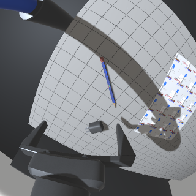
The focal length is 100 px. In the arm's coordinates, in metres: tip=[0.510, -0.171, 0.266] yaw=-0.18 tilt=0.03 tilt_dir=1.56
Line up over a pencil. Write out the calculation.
Pencil: at (108, 80)
Spot straight below the gripper: (93, 82)
Offset right in the image: about 0.038 m
Offset up in the image: about 0.011 m
Image right, in the arm's axes = (cos(yaw), sin(yaw)) = (cos(-0.18), sin(-0.18)) = (0.984, -0.179)
Image up, in the arm's axes = (-sin(yaw), cos(yaw)) = (0.179, 0.984)
Move = offset right * image right + offset up * image up = 0.038 * (0.984, -0.179) + 0.011 * (0.179, 0.984) = (0.039, 0.004) m
Goal = tip + move = (0.510, -0.171) + (0.039, 0.004) = (0.549, -0.167) m
Distance to move = sqrt(0.039^2 + 0.004^2) = 0.039 m
Lined up before the move (within 0.02 m)? 0.039 >= 0.02, so no
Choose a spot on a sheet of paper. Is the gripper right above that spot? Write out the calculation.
Sheet of paper: at (174, 100)
Spot straight below the gripper: (93, 82)
Offset right in the image: about 0.257 m
Offset up in the image: about -0.043 m
Image right, in the arm's axes = (cos(yaw), sin(yaw)) = (cos(-0.18), sin(-0.18)) = (0.984, -0.179)
Image up, in the arm's axes = (-sin(yaw), cos(yaw)) = (0.179, 0.984)
Move = offset right * image right + offset up * image up = 0.257 * (0.984, -0.179) + (-0.043) * (0.179, 0.984) = (0.245, -0.088) m
Goal = tip + move = (0.510, -0.171) + (0.245, -0.088) = (0.755, -0.259) m
Distance to move = sqrt(0.245^2 + (-0.088)^2) = 0.260 m
Lined up (within 0.02 m)? 0.260 >= 0.02, so no
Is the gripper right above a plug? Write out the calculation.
Plug: at (95, 127)
Spot straight below the gripper: (93, 82)
Offset right in the image: about 0.002 m
Offset up in the image: about -0.130 m
Image right, in the arm's axes = (cos(yaw), sin(yaw)) = (cos(-0.18), sin(-0.18)) = (0.984, -0.179)
Image up, in the arm's axes = (-sin(yaw), cos(yaw)) = (0.179, 0.984)
Move = offset right * image right + offset up * image up = 0.002 * (0.984, -0.179) + (-0.130) * (0.179, 0.984) = (-0.021, -0.128) m
Goal = tip + move = (0.510, -0.171) + (-0.021, -0.128) = (0.489, -0.299) m
Distance to move = sqrt((-0.021)^2 + (-0.128)^2) = 0.130 m
Lined up (within 0.02 m)? 0.130 >= 0.02, so no
